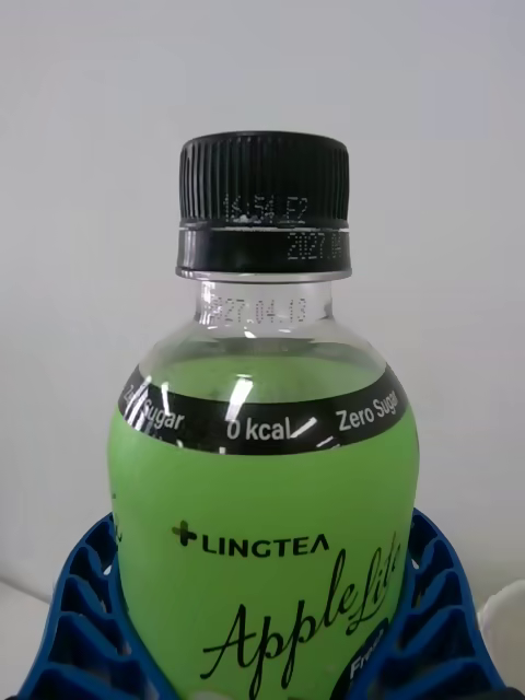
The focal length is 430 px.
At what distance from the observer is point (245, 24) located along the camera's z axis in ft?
1.035

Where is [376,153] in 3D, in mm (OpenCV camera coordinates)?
(79, -134, 290)

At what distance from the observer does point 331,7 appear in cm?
29.1

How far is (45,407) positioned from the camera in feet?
1.626

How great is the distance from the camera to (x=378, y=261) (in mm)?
301

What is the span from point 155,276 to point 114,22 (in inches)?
8.41

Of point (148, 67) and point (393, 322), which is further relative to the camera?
point (148, 67)

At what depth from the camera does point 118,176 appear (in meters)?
0.384

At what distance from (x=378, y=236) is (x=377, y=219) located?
0.47 inches

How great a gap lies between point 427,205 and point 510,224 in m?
0.052

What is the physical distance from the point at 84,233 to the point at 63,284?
61mm

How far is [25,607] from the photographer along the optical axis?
0.602 m

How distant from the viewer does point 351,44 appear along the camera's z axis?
0.289m

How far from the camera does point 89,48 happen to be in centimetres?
37.3

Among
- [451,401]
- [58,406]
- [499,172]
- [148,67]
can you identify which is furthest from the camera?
[58,406]

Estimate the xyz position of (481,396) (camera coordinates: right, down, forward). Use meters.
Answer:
(0.151, 0.031, 0.291)

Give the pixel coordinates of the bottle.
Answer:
(266, 514)

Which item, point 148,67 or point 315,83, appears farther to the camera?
point 148,67
